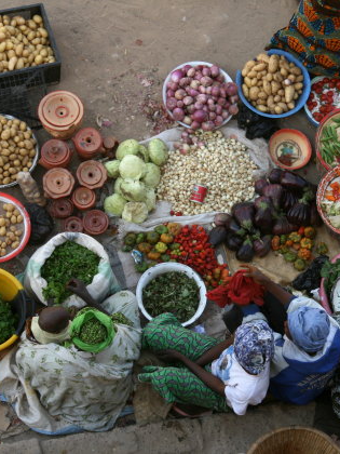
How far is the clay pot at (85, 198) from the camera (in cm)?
501.2
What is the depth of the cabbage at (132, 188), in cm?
493.0
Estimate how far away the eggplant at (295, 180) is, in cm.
518.4
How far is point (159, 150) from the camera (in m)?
5.20
